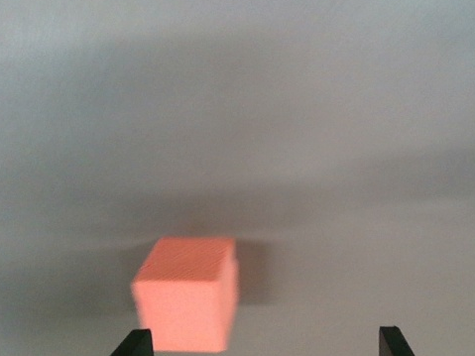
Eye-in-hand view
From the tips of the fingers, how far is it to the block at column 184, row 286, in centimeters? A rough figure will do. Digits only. 12
